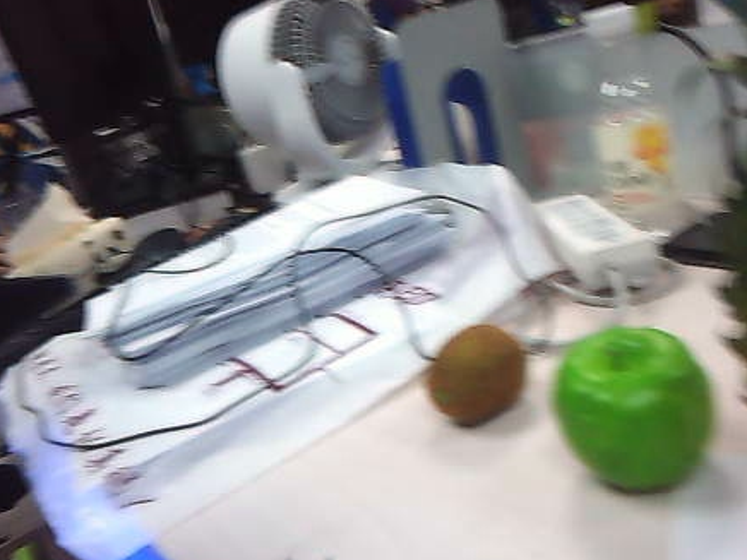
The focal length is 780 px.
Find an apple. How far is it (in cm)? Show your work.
Pixel: (634, 406)
Edge pixels: (633, 329), (633, 490)
Size in the image = 490 - 329 = 161 px
Real size: about 8.1 cm
Depth = focal length * real size / size in the image = 780 * 8.1 / 161 = 39.2 cm
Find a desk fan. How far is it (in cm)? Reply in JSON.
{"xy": [304, 55], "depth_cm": 95.8}
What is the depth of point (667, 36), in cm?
72.3
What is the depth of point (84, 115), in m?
1.059
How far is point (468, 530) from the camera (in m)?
0.403
